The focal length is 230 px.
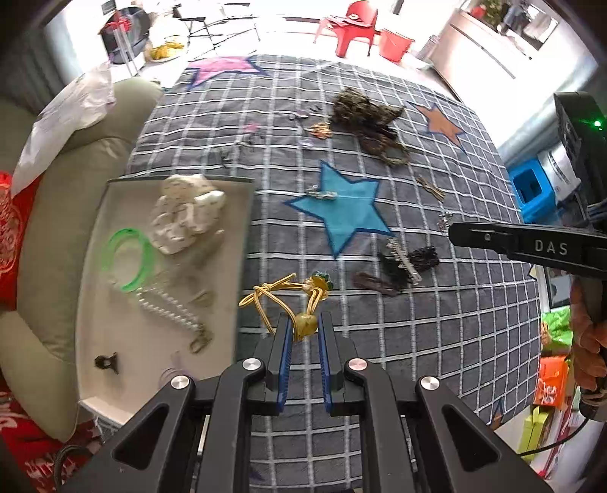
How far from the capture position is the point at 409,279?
26.1 centimetres

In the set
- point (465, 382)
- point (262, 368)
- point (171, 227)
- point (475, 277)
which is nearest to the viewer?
point (262, 368)

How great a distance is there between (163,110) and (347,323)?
0.445 meters

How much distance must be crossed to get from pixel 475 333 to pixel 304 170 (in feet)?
1.098

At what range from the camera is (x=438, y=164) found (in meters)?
0.335

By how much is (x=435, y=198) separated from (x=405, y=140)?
0.115 m

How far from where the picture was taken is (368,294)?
10.10 inches

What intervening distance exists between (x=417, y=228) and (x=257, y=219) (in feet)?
0.684

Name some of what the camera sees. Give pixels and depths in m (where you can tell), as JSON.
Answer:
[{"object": "yellow elastic cord hair tie", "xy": [283, 294]}, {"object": "grey checked star-patterned blanket", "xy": [436, 322], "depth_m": 0.259}]

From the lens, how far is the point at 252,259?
247mm

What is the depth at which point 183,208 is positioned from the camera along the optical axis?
213 millimetres

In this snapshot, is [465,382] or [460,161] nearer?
[465,382]

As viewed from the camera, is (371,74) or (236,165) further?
(371,74)

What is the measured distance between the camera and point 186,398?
0.060 m

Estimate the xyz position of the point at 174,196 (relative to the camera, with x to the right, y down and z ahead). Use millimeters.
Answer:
(-143, -68, 219)

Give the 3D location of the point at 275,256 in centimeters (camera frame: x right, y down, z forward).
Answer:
(-3.3, -0.2, 25.2)

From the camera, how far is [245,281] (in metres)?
0.240

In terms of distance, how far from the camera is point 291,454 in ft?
0.638
